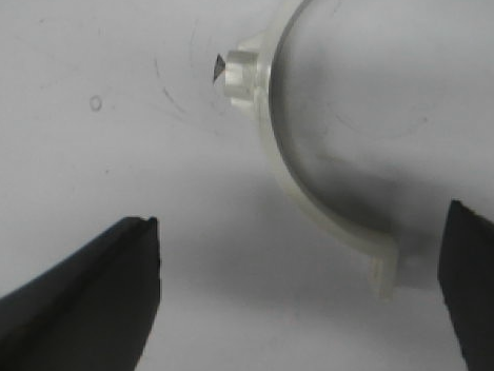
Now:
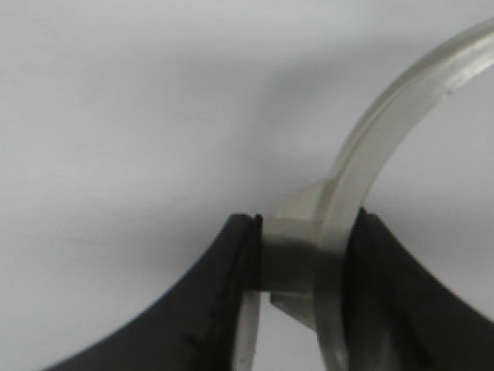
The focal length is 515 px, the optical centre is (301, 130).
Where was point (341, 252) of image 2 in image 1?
moved
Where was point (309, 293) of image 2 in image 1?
moved
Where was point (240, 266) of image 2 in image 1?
on the gripper
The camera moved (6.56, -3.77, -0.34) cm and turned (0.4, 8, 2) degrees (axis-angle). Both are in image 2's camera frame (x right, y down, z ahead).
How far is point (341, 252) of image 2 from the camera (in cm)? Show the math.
Same point in image 1: it moved, so can't triangulate
Estimated depth ≈ 11.5 cm
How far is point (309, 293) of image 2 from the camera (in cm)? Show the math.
Same point in image 1: it moved, so can't triangulate
Estimated depth ≈ 12.1 cm
